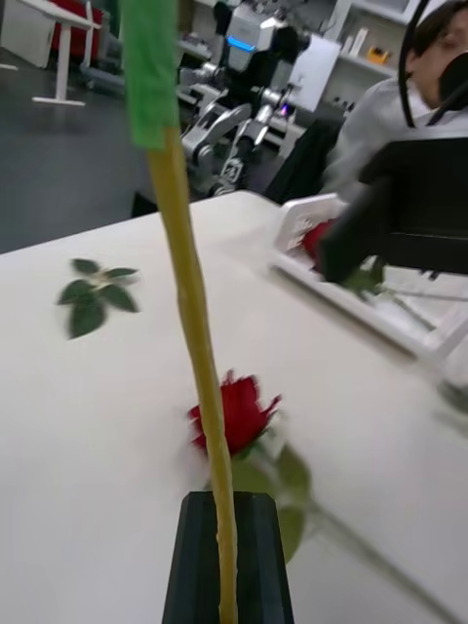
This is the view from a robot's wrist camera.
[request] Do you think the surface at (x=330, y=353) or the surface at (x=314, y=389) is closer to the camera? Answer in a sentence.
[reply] The nearer one is the surface at (x=314, y=389).
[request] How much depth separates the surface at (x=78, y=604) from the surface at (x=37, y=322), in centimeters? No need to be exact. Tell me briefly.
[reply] Estimated 18 centimetres.
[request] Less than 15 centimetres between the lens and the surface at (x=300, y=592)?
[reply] no
